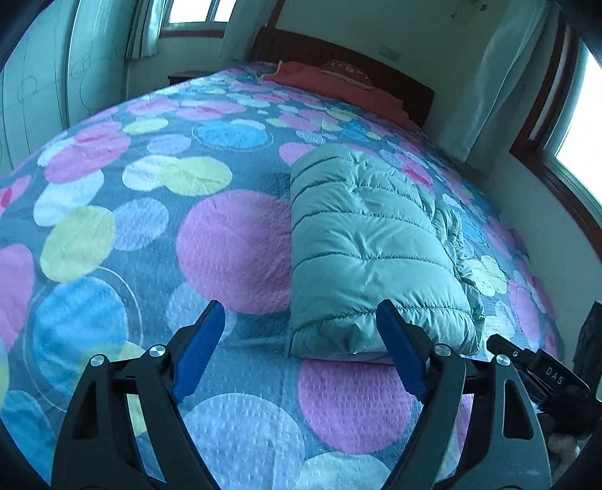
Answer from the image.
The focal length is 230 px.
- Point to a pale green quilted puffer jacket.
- 361,241
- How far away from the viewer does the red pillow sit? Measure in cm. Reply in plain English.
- Maybe 114.0 centimetres.
